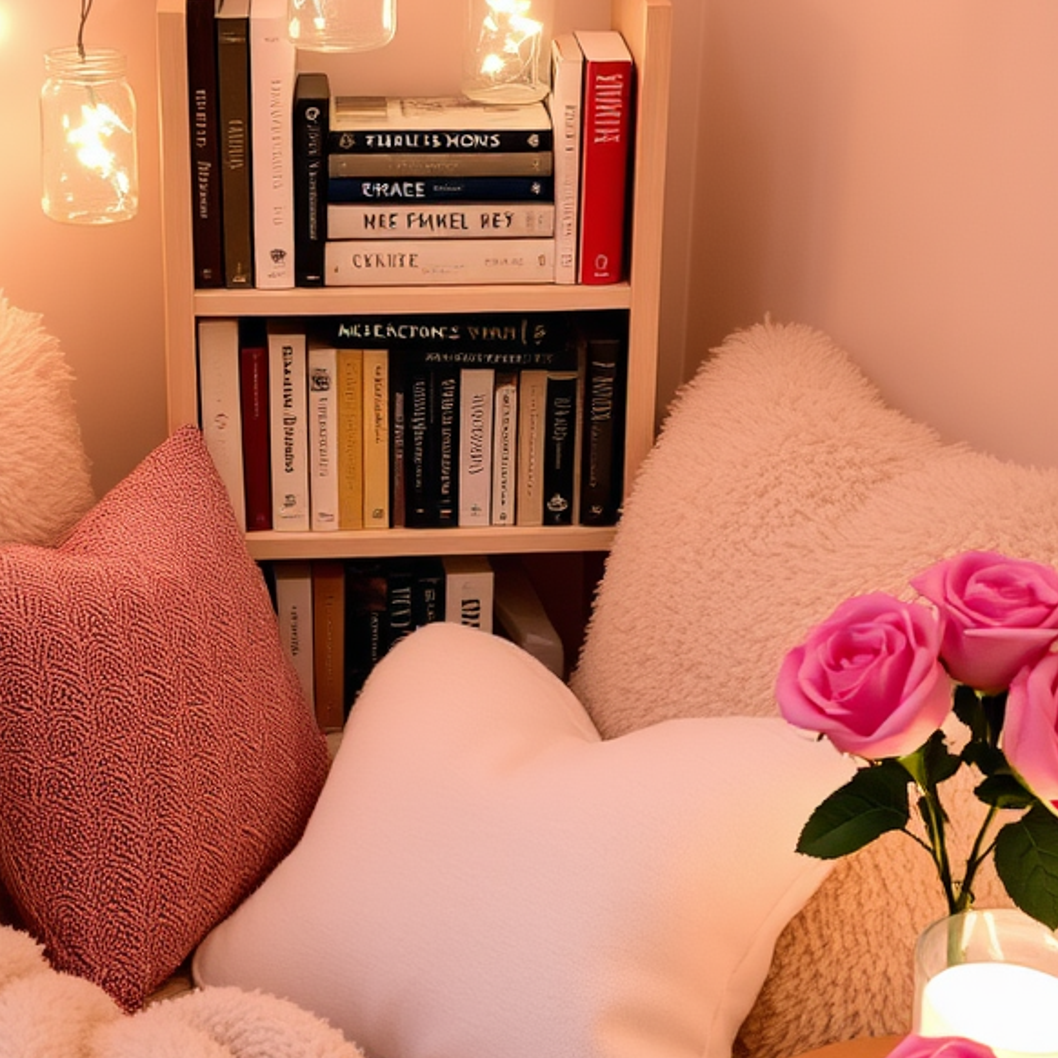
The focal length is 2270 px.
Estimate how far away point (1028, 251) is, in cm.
148.7
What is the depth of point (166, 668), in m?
1.463
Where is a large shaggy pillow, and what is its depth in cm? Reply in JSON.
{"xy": [828, 535], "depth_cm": 148.2}
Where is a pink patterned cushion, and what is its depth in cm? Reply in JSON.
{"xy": [113, 718], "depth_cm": 142.7}
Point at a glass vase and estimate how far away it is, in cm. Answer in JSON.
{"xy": [1035, 1046], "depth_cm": 105.8}
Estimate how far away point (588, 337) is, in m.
1.719
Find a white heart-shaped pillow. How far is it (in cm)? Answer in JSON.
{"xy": [540, 906], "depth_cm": 128.2}
